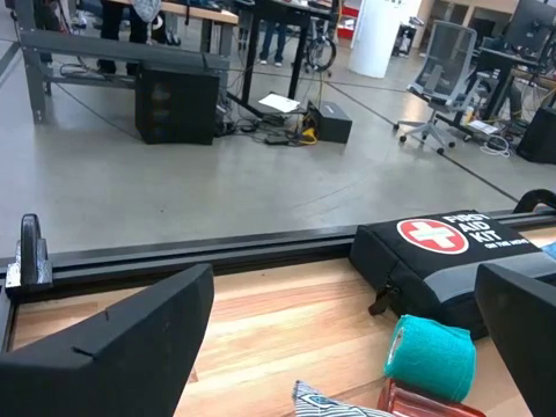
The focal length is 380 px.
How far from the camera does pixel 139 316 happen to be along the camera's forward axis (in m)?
0.074

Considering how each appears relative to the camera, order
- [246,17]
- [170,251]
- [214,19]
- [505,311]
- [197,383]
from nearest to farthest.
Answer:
[505,311]
[197,383]
[170,251]
[214,19]
[246,17]

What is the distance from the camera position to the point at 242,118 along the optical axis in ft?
11.084

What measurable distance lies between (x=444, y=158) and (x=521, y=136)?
1.578 metres

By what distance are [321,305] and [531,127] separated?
4.638 m

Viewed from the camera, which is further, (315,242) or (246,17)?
(246,17)

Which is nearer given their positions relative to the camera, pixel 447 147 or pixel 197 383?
pixel 197 383

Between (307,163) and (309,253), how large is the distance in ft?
8.080

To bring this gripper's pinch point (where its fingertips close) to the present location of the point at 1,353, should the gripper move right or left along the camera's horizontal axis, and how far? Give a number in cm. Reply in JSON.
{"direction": "left", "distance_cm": 18.2}

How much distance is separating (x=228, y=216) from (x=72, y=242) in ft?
2.344

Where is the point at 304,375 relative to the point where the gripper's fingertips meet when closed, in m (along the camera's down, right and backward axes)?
(0.099, -0.002, -0.157)

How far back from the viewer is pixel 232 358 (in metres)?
0.270

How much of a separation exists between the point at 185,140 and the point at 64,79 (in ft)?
2.932

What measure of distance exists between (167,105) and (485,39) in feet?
10.517

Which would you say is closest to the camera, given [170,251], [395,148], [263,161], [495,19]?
[170,251]

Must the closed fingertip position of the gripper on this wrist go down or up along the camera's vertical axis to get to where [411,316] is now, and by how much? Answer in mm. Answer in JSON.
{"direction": "down", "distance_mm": 60}

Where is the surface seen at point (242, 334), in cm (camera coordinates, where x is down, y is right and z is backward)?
(9.6, -2.6, -28.9)

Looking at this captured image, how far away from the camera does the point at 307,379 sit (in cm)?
26.3

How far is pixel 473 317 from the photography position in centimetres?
28.3

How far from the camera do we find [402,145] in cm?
354.2

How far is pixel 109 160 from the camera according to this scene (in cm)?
234.1

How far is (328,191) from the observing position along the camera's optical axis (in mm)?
2458

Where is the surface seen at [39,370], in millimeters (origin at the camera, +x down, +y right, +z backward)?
(21, -30, -50)

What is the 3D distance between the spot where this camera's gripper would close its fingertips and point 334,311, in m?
0.228

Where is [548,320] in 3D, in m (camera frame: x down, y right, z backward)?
(0.024, 0.057, -0.073)

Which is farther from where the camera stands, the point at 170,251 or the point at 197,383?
the point at 170,251

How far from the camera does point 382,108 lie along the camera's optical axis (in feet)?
14.547
